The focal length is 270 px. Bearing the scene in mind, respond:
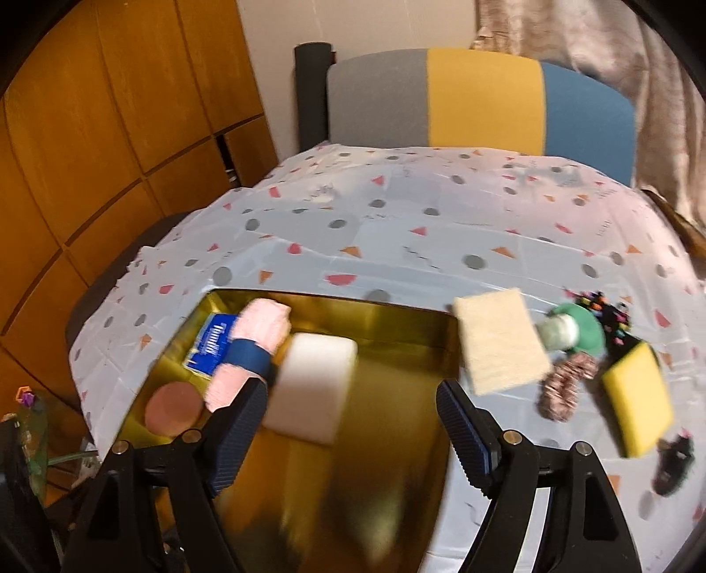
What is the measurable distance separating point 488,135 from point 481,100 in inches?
4.76

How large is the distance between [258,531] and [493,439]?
0.658ft

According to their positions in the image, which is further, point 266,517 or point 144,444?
point 144,444

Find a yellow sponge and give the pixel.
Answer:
(637, 405)

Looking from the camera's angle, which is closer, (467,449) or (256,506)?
(467,449)

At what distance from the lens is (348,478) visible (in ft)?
0.59

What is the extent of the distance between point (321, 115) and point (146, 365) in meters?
1.05

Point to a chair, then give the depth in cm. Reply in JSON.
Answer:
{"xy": [481, 101], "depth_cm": 57.8}

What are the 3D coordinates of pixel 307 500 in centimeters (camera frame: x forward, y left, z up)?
(17.2, 3.4, -15.0)

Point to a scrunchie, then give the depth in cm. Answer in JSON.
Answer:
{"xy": [567, 391], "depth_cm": 18.2}

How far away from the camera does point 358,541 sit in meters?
0.14

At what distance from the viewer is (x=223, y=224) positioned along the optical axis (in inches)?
20.16

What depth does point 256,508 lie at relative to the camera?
0.17 meters

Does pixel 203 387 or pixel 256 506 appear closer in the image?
pixel 256 506

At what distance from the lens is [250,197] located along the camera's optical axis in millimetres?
559

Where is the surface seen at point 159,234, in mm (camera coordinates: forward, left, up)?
(625, 559, 214)

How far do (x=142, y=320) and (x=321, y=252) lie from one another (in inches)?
13.17

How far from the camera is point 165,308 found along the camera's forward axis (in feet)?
1.21

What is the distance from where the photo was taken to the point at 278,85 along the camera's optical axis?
38.89 inches

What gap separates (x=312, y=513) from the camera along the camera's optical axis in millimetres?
163
